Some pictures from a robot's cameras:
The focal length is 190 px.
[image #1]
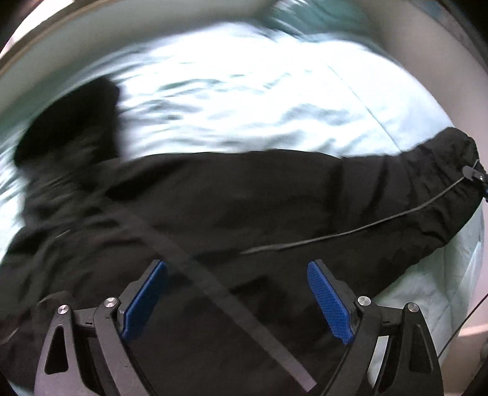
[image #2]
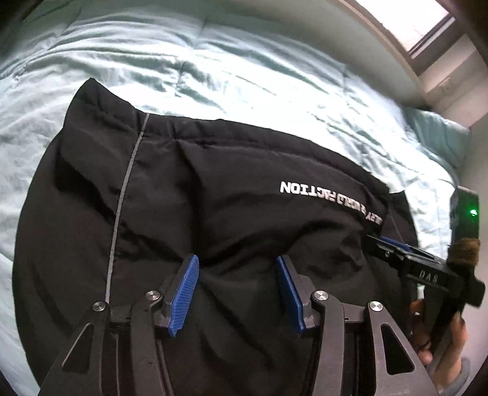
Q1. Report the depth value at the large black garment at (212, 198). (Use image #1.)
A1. The large black garment at (212, 198) is at a depth of 0.234 meters.

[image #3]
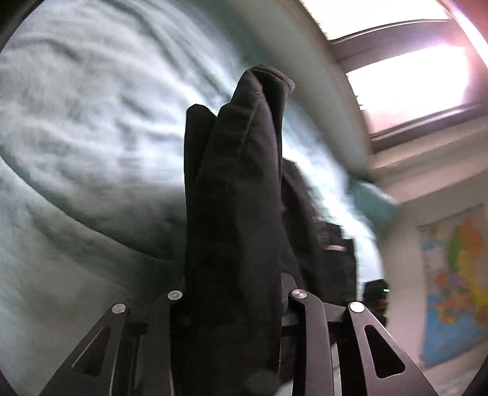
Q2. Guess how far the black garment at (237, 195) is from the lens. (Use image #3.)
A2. The depth of the black garment at (237, 195) is 0.091 meters.

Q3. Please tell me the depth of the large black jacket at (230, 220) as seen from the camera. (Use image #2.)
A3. Looking through the camera, the large black jacket at (230, 220) is about 0.134 meters away.

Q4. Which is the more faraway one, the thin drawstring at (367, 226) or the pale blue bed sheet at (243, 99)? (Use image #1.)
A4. Of the thin drawstring at (367, 226) and the pale blue bed sheet at (243, 99), the camera is farther from the pale blue bed sheet.

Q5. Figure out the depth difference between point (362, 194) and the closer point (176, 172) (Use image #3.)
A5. How much farther point (362, 194) is than point (176, 172) from the camera: 0.635 meters.

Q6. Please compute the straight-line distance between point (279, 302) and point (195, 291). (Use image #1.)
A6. The distance of point (279, 302) from point (195, 291) is about 0.094 meters.

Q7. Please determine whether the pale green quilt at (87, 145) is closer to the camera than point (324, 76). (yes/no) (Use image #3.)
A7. Yes.

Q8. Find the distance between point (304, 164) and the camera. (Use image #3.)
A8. Point (304, 164) sits 0.547 meters from the camera.

